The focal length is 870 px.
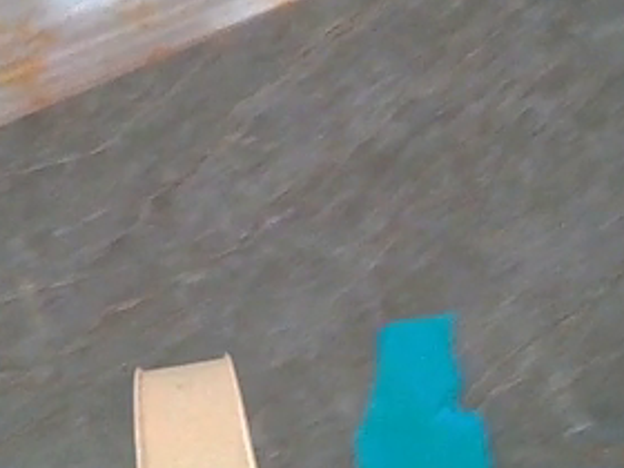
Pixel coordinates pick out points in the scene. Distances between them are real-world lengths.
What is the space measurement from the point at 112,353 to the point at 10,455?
61 mm

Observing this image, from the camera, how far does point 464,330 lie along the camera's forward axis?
0.342 meters

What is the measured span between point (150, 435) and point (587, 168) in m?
0.250

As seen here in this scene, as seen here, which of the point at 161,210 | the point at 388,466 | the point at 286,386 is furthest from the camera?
the point at 161,210

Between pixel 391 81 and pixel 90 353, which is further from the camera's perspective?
pixel 391 81

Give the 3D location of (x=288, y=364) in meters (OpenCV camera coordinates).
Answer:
(-0.010, 0.052, 0.353)

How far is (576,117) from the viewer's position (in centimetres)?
37.4

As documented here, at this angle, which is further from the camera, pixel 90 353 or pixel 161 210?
pixel 161 210

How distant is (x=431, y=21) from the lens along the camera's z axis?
0.418 m

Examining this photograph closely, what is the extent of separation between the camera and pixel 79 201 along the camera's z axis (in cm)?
42.0

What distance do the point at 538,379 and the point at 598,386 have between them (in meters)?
0.021

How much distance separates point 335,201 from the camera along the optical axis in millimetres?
383

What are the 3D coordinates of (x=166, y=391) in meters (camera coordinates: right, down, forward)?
(-0.030, 0.032, 0.175)

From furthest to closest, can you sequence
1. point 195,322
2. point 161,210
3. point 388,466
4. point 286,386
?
point 161,210 > point 195,322 > point 286,386 > point 388,466

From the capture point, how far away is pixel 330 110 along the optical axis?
1.340 feet

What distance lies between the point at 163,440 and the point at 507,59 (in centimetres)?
28.3

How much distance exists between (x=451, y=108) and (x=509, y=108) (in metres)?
0.025

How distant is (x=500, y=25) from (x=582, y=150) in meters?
0.077

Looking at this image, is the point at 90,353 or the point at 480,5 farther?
the point at 480,5

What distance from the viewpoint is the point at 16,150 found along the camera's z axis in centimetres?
44.7

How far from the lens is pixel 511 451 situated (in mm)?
317

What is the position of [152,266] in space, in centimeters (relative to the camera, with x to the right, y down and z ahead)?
(-7.3, 1.5, 39.2)

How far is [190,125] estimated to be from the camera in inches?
16.75
